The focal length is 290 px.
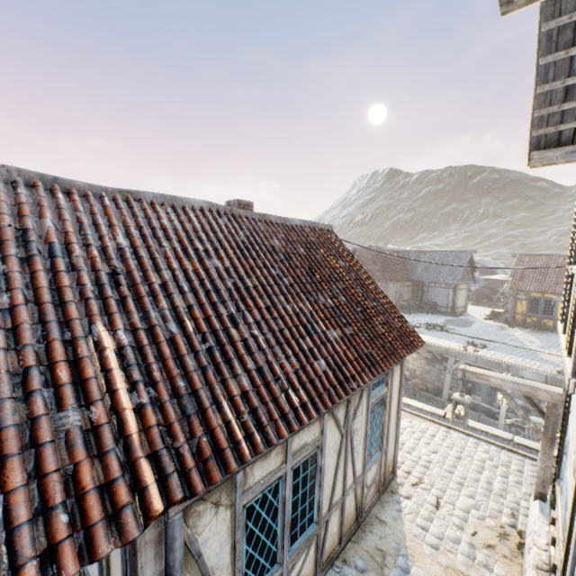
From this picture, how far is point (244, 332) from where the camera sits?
4047mm

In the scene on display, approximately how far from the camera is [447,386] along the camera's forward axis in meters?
16.5

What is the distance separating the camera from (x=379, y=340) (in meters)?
6.05

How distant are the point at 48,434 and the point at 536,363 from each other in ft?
64.0

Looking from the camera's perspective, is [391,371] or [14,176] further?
[391,371]

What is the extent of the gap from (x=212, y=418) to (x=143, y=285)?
1872 millimetres

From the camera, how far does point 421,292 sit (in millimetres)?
29281

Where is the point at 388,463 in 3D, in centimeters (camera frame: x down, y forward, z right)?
(394, 645, 225)

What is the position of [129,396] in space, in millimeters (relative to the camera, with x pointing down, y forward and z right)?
(1040, 2762, -1523)

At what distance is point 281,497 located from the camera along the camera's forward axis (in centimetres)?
363

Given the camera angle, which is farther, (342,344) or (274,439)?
(342,344)

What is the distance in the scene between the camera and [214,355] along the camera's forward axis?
3543mm

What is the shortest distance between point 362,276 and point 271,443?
551 centimetres

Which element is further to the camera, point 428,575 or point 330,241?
point 330,241

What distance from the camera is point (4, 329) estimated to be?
100 inches

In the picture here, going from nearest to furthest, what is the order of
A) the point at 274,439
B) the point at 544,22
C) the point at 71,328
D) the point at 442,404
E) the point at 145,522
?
the point at 145,522 → the point at 71,328 → the point at 274,439 → the point at 544,22 → the point at 442,404

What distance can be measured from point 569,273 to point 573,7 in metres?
3.78

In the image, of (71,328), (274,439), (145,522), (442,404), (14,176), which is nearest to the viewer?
(145,522)

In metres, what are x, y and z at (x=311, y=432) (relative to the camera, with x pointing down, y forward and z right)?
(2.01, 4.00, 0.33)

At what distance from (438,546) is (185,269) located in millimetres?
6527

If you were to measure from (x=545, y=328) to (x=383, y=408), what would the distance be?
78.0 ft

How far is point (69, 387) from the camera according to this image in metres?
2.50

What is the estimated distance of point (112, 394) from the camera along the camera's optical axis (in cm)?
267
